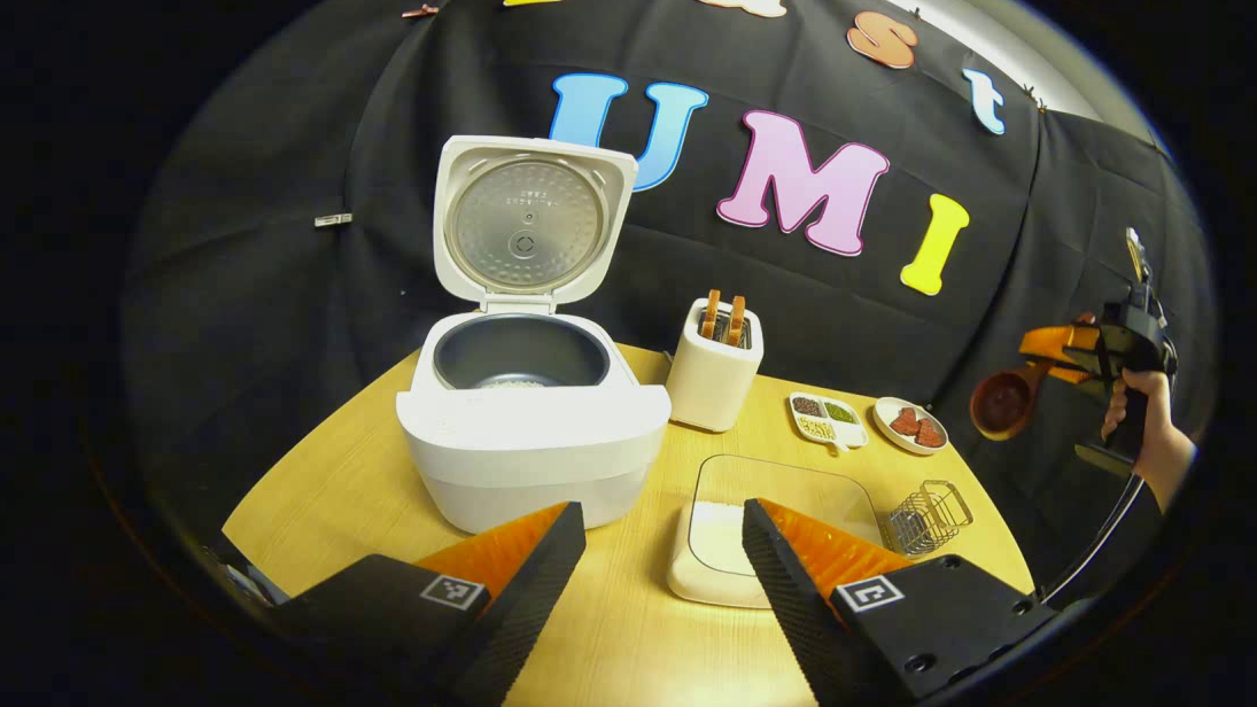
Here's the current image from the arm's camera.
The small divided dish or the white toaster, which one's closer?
the white toaster
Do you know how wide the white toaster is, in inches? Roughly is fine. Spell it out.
five inches
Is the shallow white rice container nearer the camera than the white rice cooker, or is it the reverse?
the white rice cooker
